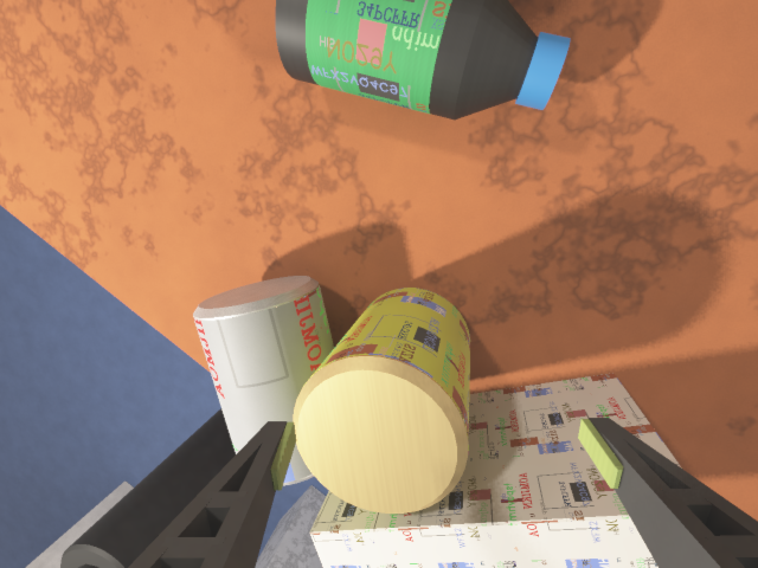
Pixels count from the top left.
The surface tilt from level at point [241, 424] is 14°.
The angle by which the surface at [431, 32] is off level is 3°.
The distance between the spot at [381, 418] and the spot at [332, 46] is 163 mm.
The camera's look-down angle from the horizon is 70°.
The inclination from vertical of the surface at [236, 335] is 82°.
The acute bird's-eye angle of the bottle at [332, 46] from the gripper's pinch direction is 17°.
